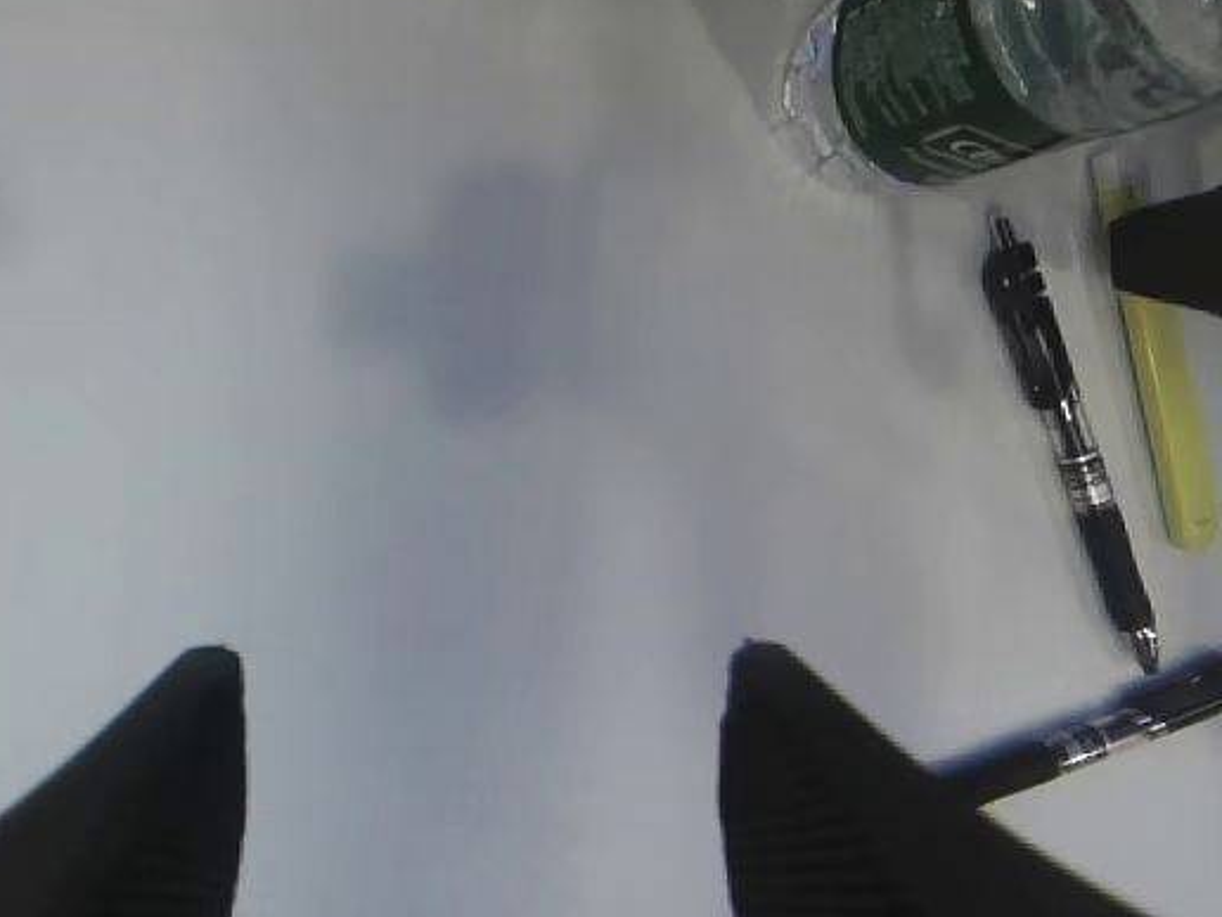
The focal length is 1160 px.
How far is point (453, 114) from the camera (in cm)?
30.3
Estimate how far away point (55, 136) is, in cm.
27.5
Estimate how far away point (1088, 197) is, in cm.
35.9
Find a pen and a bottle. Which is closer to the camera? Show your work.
Pen: at (1014, 283), depth ≈ 34.3 cm
Bottle: at (1057, 22), depth ≈ 23.6 cm
Comparison: 23.6 < 34.3
Closer: bottle
